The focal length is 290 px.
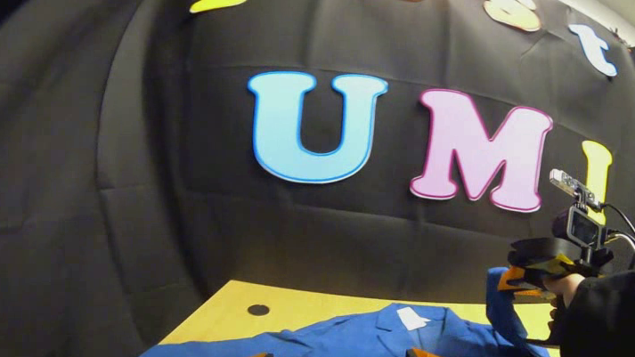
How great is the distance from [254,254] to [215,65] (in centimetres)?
61.9

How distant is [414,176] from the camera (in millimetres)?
673

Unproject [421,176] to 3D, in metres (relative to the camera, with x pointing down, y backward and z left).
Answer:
(-0.012, -0.666, -0.253)

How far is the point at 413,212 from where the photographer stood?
2.218 ft

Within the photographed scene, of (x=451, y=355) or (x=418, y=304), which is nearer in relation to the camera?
(x=451, y=355)

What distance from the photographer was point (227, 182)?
0.736m

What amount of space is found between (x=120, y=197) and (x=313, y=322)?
2.174 feet

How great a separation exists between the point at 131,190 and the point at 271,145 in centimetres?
43.7

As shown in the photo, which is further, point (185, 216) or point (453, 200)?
point (185, 216)

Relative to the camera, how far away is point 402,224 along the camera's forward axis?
68.2cm

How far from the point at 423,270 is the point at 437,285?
7.0cm

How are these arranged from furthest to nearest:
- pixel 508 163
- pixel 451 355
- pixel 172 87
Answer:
pixel 172 87 > pixel 508 163 > pixel 451 355

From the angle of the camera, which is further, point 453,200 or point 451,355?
point 453,200

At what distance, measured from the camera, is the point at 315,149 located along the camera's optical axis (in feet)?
2.280

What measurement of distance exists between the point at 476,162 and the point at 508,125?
154mm

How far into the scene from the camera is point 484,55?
2.046ft

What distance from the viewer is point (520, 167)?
610 mm

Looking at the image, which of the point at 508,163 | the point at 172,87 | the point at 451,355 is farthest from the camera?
the point at 172,87

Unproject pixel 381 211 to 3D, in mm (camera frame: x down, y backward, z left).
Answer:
(90, -690, -159)

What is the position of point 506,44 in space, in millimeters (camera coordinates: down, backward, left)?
(-486, -613, -523)

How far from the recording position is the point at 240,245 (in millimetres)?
774

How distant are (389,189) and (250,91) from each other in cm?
45.0

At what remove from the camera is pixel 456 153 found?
0.647m
